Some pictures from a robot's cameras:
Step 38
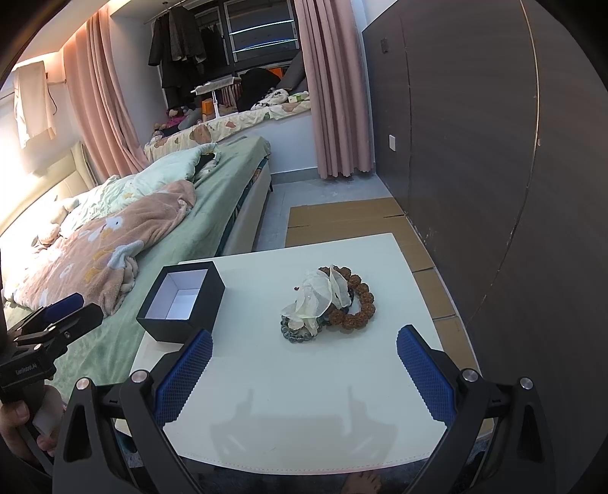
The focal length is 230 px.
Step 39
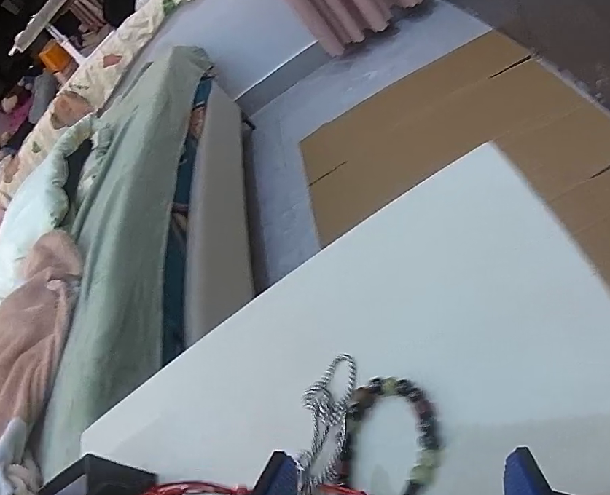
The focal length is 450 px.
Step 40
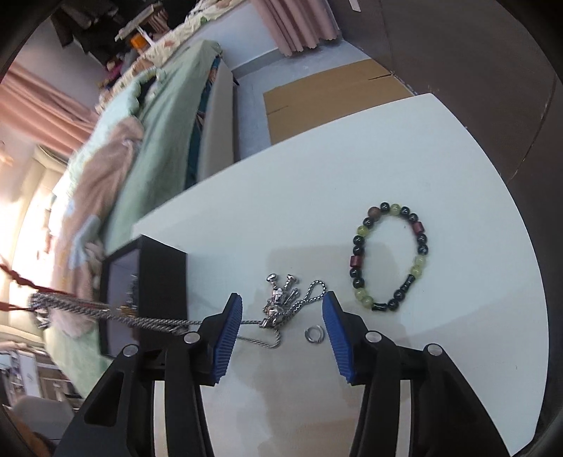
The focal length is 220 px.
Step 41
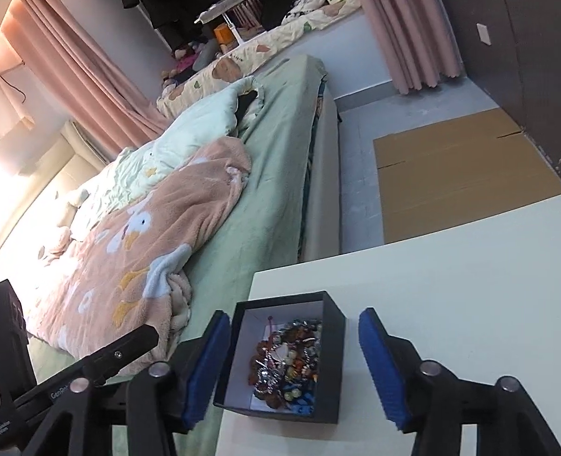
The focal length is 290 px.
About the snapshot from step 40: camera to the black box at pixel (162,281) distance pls I'd estimate 171 mm.
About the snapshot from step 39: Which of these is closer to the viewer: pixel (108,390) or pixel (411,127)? The nearer one is pixel (108,390).
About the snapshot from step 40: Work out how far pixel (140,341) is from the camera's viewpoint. 128 mm.
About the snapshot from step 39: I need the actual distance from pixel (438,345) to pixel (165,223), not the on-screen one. 677 mm
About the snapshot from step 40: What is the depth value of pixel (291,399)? It's about 127 mm away.
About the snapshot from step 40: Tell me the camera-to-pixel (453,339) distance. 95 mm or so.
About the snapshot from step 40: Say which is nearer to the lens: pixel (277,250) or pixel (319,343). Pixel (319,343).
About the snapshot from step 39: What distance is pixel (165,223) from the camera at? The camera is 791 mm from pixel (165,223).
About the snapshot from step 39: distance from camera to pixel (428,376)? It's roughly 194 mm from the lens.
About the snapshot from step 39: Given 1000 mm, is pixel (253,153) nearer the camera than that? no
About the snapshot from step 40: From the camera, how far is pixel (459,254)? About 109 mm.
